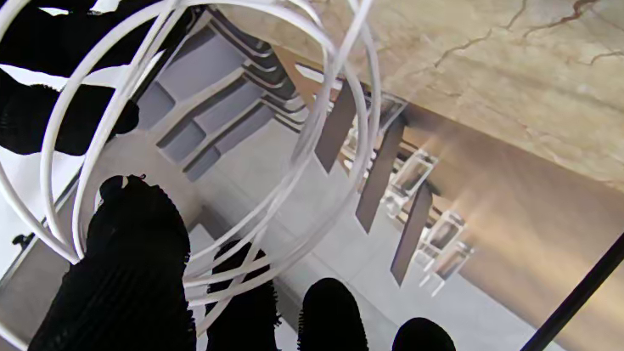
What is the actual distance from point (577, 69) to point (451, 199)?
9.69 inches

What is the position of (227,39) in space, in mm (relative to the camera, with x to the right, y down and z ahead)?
(-164, -254, 902)

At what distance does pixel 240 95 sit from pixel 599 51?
0.663 metres

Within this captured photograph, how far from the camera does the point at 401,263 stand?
548mm

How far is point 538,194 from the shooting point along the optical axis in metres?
0.499

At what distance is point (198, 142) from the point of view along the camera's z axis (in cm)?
88.1

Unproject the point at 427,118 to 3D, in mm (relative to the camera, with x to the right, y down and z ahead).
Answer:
(136, -66, 603)

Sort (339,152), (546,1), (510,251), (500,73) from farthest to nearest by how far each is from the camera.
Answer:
(339,152)
(510,251)
(500,73)
(546,1)

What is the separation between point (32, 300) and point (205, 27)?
0.651m

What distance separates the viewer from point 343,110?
707mm

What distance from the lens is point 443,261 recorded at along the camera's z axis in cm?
52.8

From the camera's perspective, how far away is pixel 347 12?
0.480m

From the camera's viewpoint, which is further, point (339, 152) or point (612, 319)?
point (339, 152)

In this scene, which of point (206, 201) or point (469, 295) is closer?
point (469, 295)

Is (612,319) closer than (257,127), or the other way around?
(612,319)

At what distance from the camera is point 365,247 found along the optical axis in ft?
1.895

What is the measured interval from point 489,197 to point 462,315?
0.425 ft

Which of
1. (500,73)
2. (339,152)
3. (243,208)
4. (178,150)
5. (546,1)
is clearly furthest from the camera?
(178,150)

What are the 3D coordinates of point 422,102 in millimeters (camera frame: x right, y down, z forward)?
(120, -79, 560)

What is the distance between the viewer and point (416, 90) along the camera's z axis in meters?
0.541

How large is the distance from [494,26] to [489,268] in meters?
0.258

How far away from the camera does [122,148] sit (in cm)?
89.2

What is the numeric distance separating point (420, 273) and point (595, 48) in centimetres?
29.9
